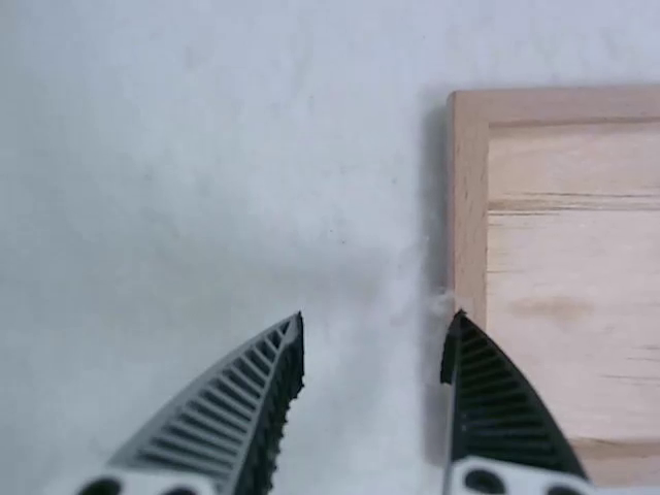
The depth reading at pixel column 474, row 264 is 13.6 centimeters.
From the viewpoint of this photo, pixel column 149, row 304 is 14.9 centimeters away.
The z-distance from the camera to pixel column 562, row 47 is 13.9 centimeters.
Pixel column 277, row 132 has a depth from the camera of 14.3 centimeters.
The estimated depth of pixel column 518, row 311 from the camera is 14.5 centimeters.
